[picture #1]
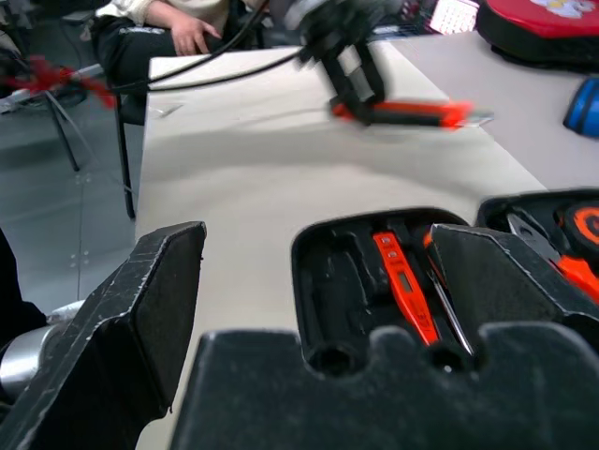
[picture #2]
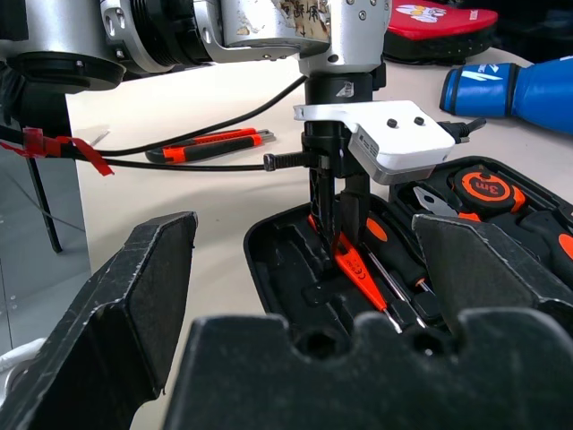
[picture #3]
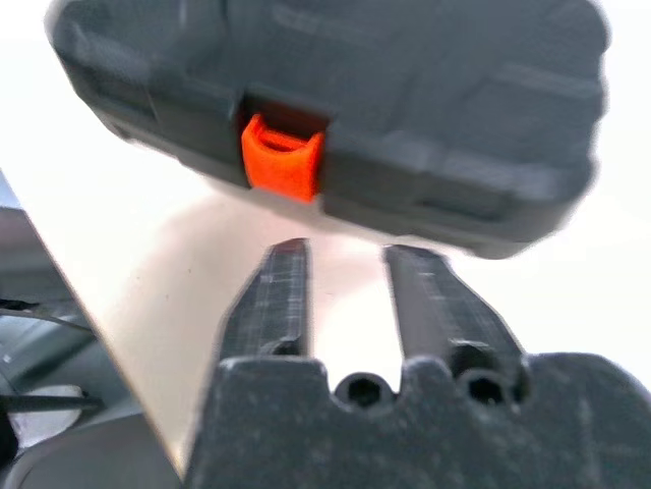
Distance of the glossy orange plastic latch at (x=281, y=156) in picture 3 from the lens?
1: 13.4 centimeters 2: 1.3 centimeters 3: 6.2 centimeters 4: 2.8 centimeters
1
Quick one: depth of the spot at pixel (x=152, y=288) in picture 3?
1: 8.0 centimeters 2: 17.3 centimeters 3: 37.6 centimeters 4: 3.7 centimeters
2
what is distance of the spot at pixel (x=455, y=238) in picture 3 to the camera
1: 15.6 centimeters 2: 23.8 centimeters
1
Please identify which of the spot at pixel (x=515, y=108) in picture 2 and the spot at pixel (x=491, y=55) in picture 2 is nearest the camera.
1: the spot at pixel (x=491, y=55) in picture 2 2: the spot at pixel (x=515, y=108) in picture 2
2
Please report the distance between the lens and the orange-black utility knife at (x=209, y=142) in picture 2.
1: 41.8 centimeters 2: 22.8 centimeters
1
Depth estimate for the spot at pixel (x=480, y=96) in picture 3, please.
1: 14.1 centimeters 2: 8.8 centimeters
1
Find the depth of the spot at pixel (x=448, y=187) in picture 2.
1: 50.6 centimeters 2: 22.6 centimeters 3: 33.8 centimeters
3
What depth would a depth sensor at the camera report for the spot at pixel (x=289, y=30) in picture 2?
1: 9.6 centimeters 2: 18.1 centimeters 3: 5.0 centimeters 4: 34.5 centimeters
2
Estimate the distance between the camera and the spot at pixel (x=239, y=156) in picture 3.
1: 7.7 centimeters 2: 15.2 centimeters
2
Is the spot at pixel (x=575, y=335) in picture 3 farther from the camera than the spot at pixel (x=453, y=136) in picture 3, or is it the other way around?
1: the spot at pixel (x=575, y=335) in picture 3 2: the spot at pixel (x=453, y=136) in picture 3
1
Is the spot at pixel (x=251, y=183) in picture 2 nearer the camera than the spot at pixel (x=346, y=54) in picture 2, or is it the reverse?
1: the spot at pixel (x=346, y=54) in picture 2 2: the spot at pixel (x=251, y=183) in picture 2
1
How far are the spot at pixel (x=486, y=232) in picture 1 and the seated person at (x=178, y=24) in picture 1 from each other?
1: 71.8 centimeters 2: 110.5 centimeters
2
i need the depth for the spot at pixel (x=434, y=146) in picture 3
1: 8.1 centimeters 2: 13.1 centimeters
2
